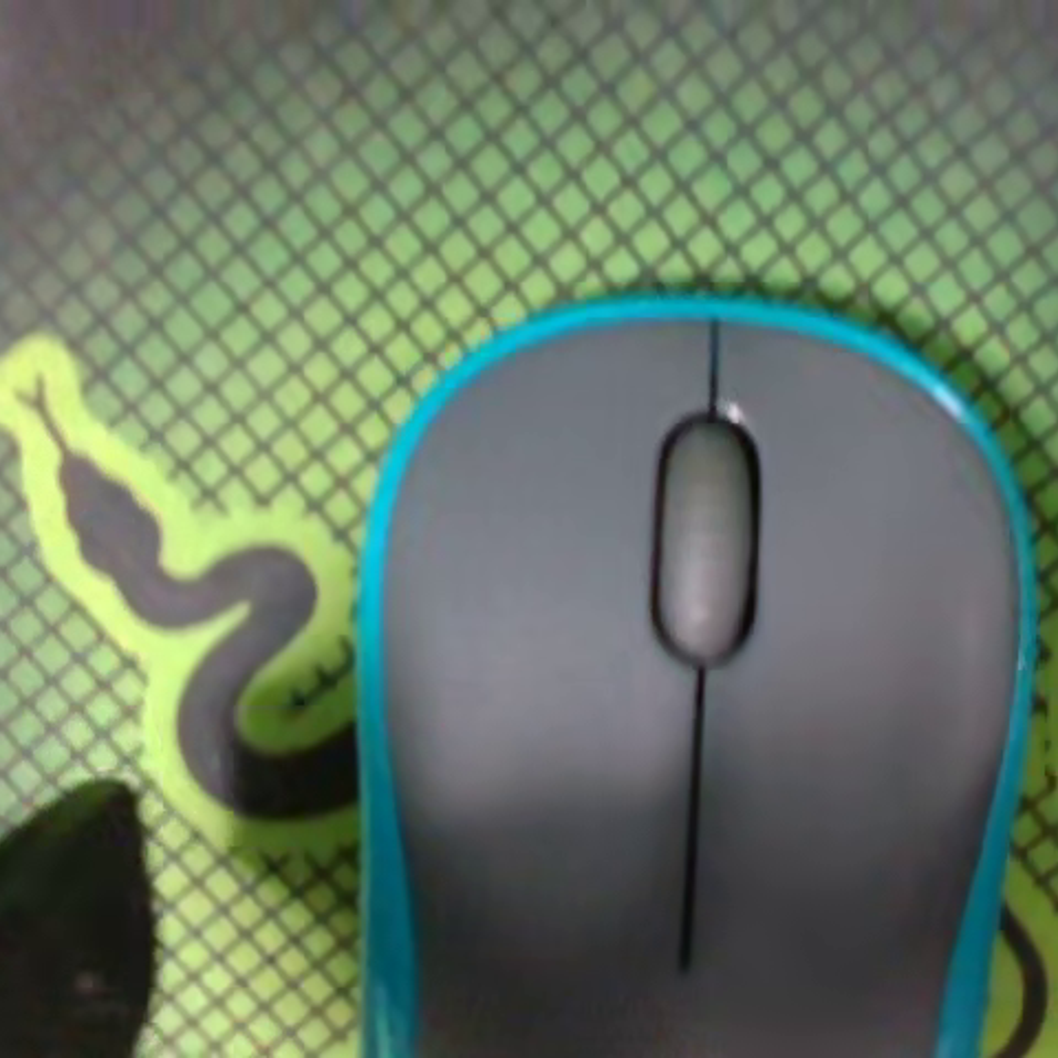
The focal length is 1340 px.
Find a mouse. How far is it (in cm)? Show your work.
Position in the image: (697, 611)
Endpoints: (358, 676), (1030, 676)
Apparent size = 1030 − 358 = 672 px
Real size ≈ 5.6 cm
Distance = focal length × real size ÷ apparent size = 1340 × 5.6 ÷ 672 = 11.2 cm
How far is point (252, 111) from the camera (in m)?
0.127
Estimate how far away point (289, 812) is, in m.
0.139
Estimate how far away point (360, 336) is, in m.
0.130
